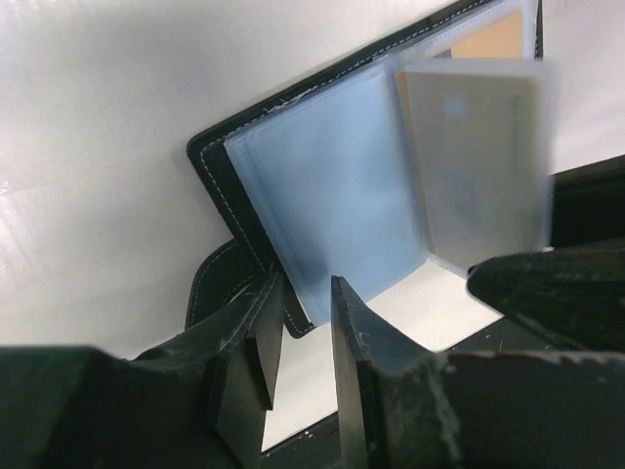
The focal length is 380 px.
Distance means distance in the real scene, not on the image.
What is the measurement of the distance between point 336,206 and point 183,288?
0.215 feet

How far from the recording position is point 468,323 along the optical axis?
25.2cm

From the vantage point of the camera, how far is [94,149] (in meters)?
0.110

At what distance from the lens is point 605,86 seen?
8.22 inches

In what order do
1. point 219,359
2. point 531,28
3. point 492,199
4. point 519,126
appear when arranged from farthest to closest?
point 531,28 → point 492,199 → point 519,126 → point 219,359

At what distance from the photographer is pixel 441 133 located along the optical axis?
5.39 inches

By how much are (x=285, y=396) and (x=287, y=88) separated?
149 mm

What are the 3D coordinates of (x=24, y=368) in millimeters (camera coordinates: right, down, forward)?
(-26, 11, 33)

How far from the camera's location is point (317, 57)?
5.09 inches

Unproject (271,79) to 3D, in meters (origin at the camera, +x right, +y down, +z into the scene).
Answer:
(-0.015, -0.052, 0.125)

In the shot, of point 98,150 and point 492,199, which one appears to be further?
point 492,199

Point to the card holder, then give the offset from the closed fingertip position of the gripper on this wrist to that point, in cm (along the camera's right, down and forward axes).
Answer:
(210, 171), offset (-3.1, -3.8, -2.3)

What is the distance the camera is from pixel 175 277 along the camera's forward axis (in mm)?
139

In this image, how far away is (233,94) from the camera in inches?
4.80

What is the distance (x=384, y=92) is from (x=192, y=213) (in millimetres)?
81

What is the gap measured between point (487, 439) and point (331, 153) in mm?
117

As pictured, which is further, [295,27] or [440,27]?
[440,27]

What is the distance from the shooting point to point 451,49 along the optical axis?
148 mm
